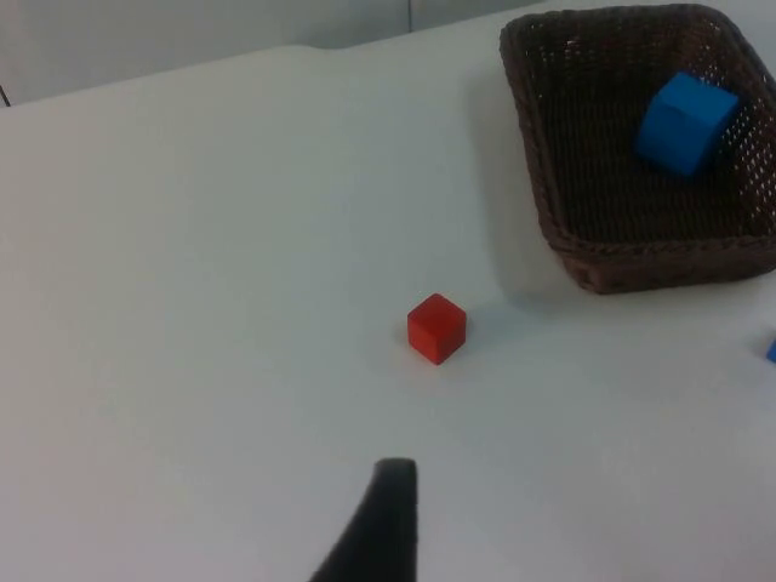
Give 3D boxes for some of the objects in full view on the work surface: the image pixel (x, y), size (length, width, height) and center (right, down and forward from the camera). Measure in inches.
red cube: [437, 327]; [1.3, 1.3, 1.2]; [1.3, 1.1, 19.1] in

